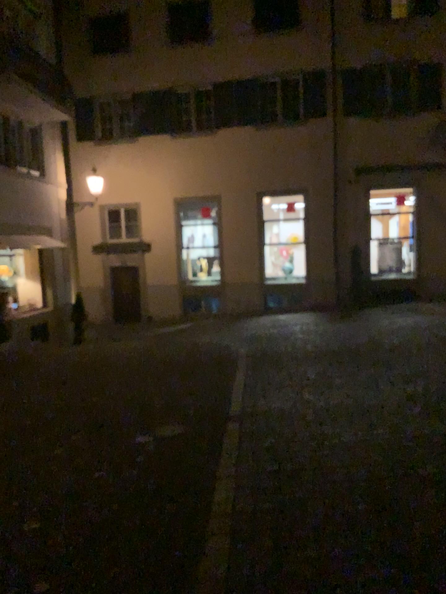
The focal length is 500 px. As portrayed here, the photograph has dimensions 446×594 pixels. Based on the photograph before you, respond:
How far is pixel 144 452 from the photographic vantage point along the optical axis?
4.53 metres

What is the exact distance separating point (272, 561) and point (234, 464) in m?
1.47

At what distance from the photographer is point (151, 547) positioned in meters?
2.90

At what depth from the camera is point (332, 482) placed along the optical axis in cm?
368

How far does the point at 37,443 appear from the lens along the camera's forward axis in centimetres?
473

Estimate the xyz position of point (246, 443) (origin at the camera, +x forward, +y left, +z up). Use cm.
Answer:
(464, -22, -141)

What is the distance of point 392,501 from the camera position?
3316 millimetres

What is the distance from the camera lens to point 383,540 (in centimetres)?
285

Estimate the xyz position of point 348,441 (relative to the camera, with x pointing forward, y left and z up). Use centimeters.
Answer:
(448, -113, -134)

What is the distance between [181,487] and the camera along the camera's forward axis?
12.3ft

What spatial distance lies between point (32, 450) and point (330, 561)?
2.96m

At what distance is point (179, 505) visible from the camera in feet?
11.3

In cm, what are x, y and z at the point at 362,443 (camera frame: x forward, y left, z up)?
(439, -123, -134)

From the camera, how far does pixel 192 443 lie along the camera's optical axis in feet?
15.6

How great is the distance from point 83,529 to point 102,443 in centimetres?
165
